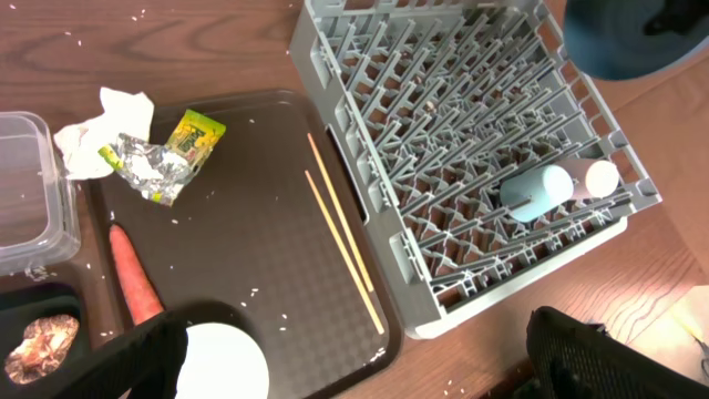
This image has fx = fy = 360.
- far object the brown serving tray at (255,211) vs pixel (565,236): pixel (565,236)
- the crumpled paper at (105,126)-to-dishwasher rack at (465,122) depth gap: 218 millimetres
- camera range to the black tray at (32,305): 357 millimetres
